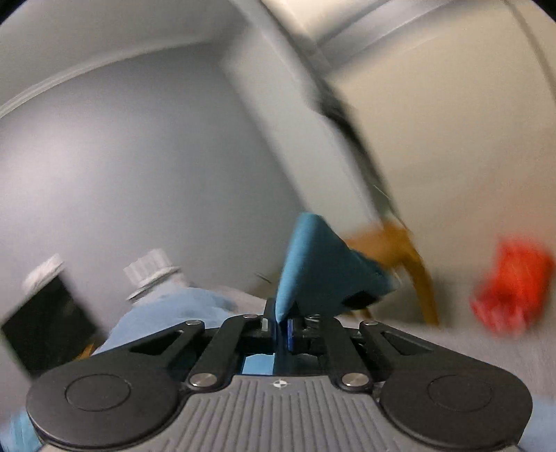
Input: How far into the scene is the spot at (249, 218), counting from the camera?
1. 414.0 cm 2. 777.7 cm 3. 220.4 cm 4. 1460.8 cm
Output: 3.
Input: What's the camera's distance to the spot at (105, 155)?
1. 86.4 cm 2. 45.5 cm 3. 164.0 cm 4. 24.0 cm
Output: 3.
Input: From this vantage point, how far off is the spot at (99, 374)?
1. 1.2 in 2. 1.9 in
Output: 2.
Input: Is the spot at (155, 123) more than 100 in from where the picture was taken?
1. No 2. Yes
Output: 1.
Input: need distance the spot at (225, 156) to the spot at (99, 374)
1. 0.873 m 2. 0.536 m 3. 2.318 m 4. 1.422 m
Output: 3.
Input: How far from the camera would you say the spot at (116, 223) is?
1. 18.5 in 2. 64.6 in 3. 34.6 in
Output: 2.
